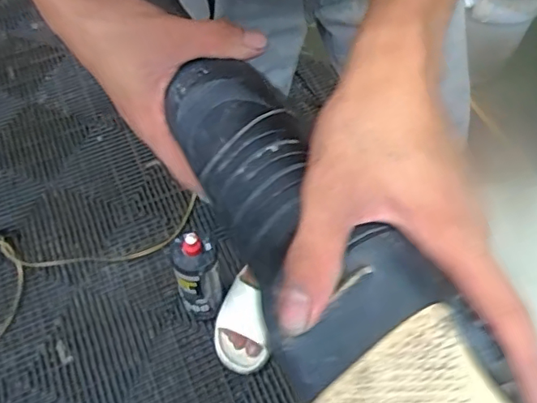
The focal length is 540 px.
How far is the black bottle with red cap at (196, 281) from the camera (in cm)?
100.8
